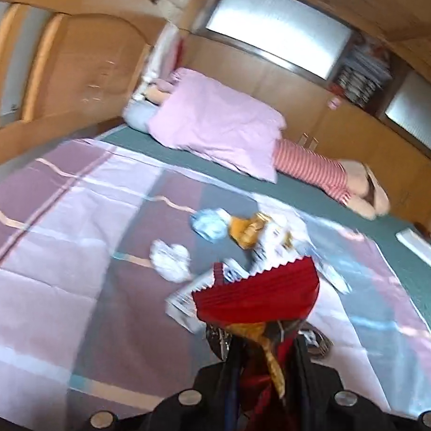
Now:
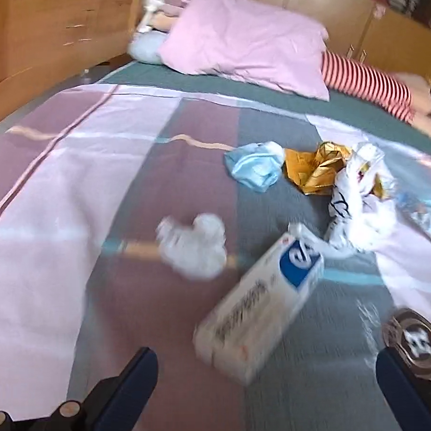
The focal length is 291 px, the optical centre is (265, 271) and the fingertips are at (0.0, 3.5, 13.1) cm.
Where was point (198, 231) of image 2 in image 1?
[174, 251]
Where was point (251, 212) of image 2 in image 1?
[203, 253]
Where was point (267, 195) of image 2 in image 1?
[215, 244]
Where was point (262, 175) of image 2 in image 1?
[213, 231]
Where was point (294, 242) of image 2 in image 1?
[227, 268]
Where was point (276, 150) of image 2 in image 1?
[224, 216]
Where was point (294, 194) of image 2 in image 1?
[233, 246]
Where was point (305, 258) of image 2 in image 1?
[233, 277]
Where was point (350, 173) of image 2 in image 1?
[267, 232]
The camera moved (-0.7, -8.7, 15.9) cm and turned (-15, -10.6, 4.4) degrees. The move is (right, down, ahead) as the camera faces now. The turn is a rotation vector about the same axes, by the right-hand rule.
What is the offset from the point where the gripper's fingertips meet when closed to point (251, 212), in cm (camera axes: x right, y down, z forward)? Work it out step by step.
Same point in image 1: (203, 253)
Lens distortion: small
Corrected for the turn = (203, 253) rotated by (15, 10.6, -4.4) degrees = (252, 178)
Shift in y = 178 - 212 = -34 px
Pixels from centre = 178 - 271 = -93 px
Depth = (focal length * move down - pixels from centre * move ahead) / shift = (291 * (-8.7) - (-93) * 15.9) / (-34) = (-2531.7 - (-1478.7)) / (-34) = -1053 / (-34) = 31.0 cm
Right of the camera ≈ -1.6 cm
Down from the camera ≈ -6.4 cm
From the fingertips = (right, down, depth) - fingertips = (-1.6, -6.4, 31.0) - (0.0, 3.5, 13.1) = (-1.6, -9.9, 17.9) cm
Between the fingers? no
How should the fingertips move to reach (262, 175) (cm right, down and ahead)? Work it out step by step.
Same point in image 1: (213, 231)
Lens distortion: too large to triangulate
Depth ≈ 31.4 cm
Right of the camera ≈ -0.4 cm
Down from the camera ≈ -10.7 cm
From the fingertips = (right, down, depth) - fingertips = (-0.4, -10.7, 31.4) - (0.0, 3.5, 13.1) = (-0.4, -14.2, 18.3) cm
Between the fingers? no
